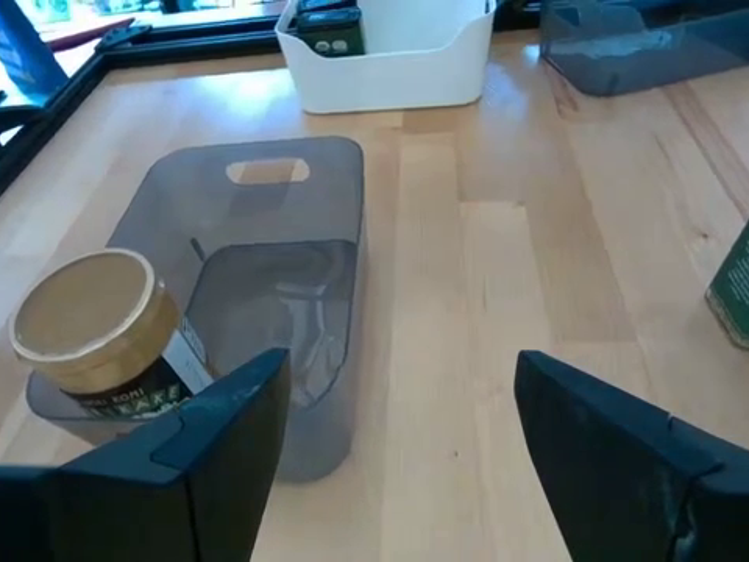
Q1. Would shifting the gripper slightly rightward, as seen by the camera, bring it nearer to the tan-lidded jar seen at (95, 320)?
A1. no

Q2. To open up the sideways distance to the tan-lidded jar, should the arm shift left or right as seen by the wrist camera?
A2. right

